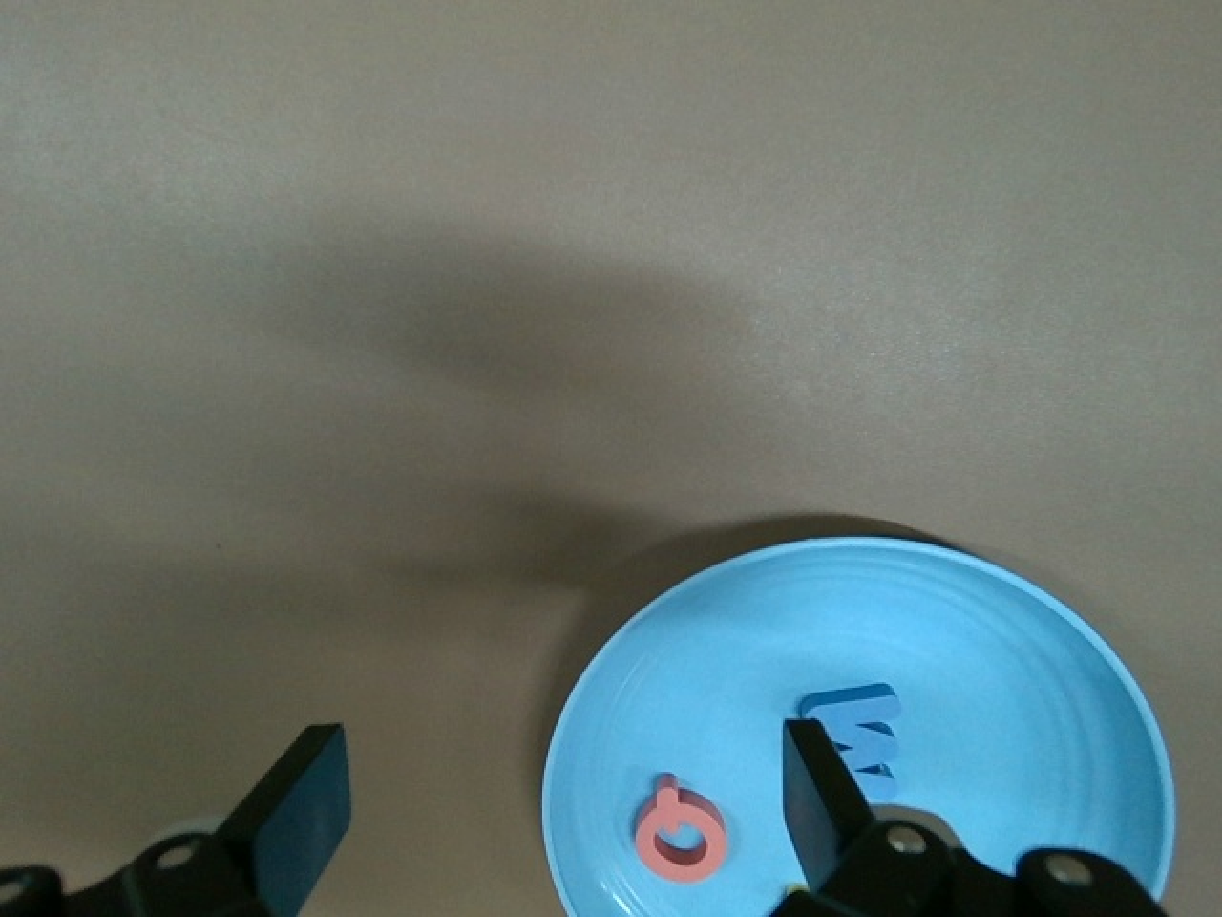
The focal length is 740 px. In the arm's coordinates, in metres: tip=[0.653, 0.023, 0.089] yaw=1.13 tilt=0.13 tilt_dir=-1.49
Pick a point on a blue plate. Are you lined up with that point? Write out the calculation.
Blue plate: at (1032, 633)
Spot straight below the gripper: (612, 586)
Error right in the image ≈ 0.134 m
Error up in the image ≈ -0.008 m
Image right, in the arm's axes = (cos(yaw), sin(yaw)) = (cos(1.13), sin(1.13)) = (0.427, 0.904)
Image up, in the arm's axes = (-sin(yaw), cos(yaw)) = (-0.904, 0.427)
Move = error right * image right + error up * image up = 0.134 * (0.427, 0.904) + (-0.008) * (-0.904, 0.427) = (0.064, 0.118) m
New position = tip + move = (0.653, 0.023) + (0.064, 0.118) = (0.717, 0.141) m
Length of the move = sqrt(0.064^2 + 0.118^2) = 0.134 m
Lined up (within 0.02 m)? 0.134 >= 0.02, so no
